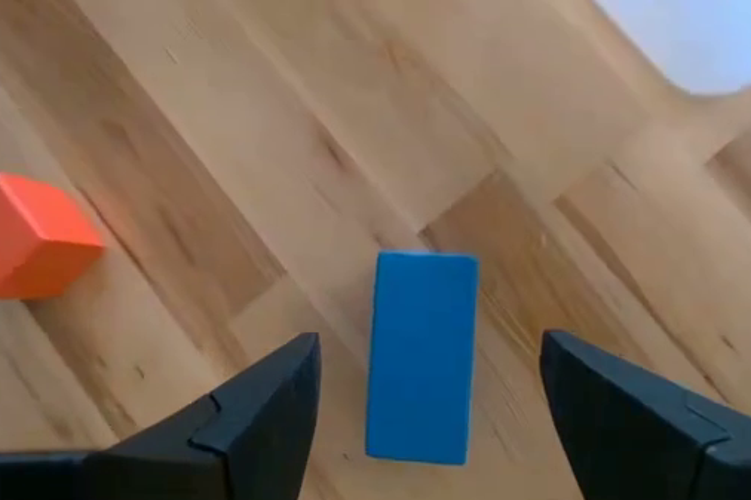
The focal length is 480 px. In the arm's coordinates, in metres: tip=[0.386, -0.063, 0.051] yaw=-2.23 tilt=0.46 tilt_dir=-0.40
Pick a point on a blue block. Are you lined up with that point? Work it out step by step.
Blue block: at (426, 282)
Going straight down, the gripper lands at: (438, 341)
Error right in the picture ≈ -0.003 m
Error up in the picture ≈ 0.018 m
Picture right, in the arm's axes = (cos(yaw), sin(yaw)) = (cos(-2.23), sin(-2.23)) = (-0.612, -0.790)
Picture up, in the arm's axes = (-sin(yaw), cos(yaw)) = (0.790, -0.612)
Move = error right * picture right + error up * picture up = -0.003 * (-0.612, -0.790) + 0.018 * (0.790, -0.612) = (0.016, -0.009) m
New position = tip + move = (0.386, -0.063) + (0.016, -0.009) = (0.402, -0.072) m
Distance to move = sqrt(0.016^2 + (-0.009)^2) = 0.018 m
Lined up (within 0.02 m)? 0.018 < 0.02, so yes
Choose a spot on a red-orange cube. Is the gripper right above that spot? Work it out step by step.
Red-orange cube: at (20, 239)
Going straight down, the gripper lands at: (438, 341)
Error right in the picture ≈ -0.134 m
Error up in the picture ≈ 0.032 m
Picture right, in the arm's axes = (cos(yaw), sin(yaw)) = (cos(-2.23), sin(-2.23)) = (-0.612, -0.790)
Picture up, in the arm's axes = (-sin(yaw), cos(yaw)) = (0.790, -0.612)
Move = error right * picture right + error up * picture up = -0.134 * (-0.612, -0.790) + 0.032 * (0.790, -0.612) = (0.107, 0.086) m
New position = tip + move = (0.386, -0.063) + (0.107, 0.086) = (0.493, 0.023) m
Distance to move = sqrt(0.107^2 + 0.086^2) = 0.137 m
Lined up (within 0.02 m)? 0.137 >= 0.02, so no
